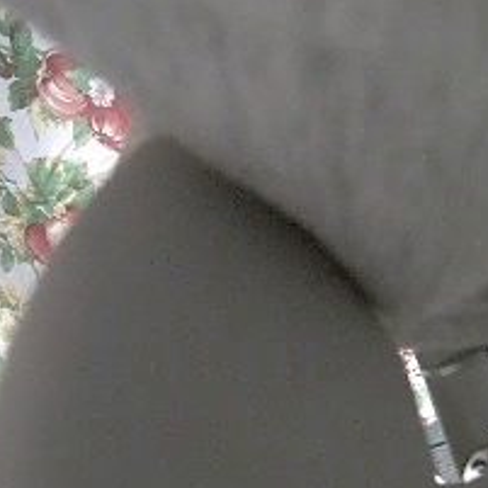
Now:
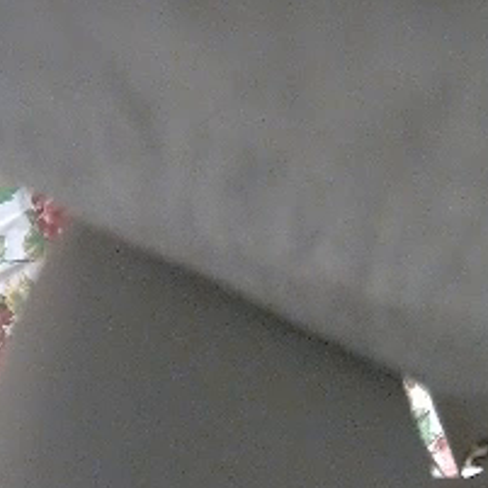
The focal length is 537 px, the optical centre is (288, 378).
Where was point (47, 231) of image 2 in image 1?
out of view
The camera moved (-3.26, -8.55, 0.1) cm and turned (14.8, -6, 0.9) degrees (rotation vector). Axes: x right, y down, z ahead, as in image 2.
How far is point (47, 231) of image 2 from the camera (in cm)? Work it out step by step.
Match in image 1: out of view, so can't triangulate
Depth by eye ≈ 68.7 cm
